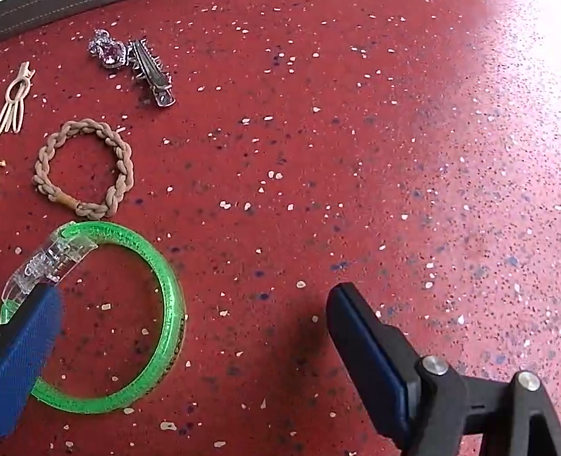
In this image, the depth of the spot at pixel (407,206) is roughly 15 centimeters.
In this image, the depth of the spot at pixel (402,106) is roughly 17 centimeters.
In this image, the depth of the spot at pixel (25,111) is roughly 18 centimeters.
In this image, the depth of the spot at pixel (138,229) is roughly 15 centimeters.
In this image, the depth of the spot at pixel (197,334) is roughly 13 centimeters.
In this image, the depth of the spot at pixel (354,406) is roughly 12 centimeters.
